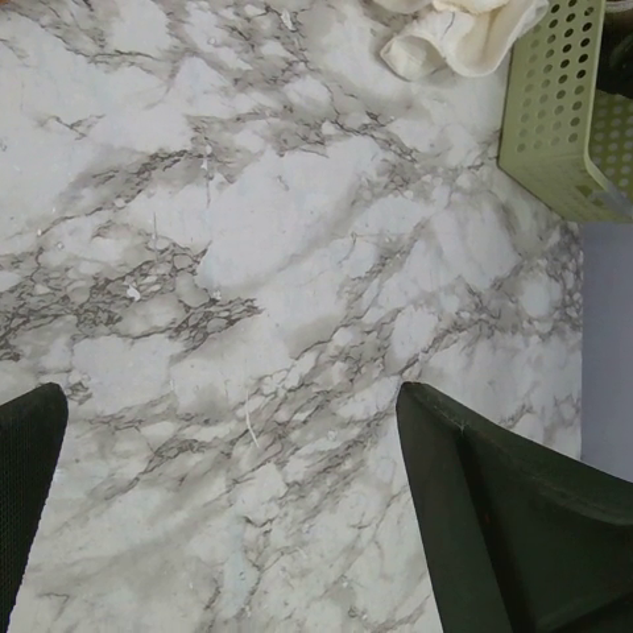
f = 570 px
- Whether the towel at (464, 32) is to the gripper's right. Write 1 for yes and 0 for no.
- 1
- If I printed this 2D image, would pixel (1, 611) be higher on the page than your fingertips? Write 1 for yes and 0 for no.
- 0.
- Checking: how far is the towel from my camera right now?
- That's 450 millimetres.
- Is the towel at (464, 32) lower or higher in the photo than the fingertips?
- The towel at (464, 32) is higher in the photo.
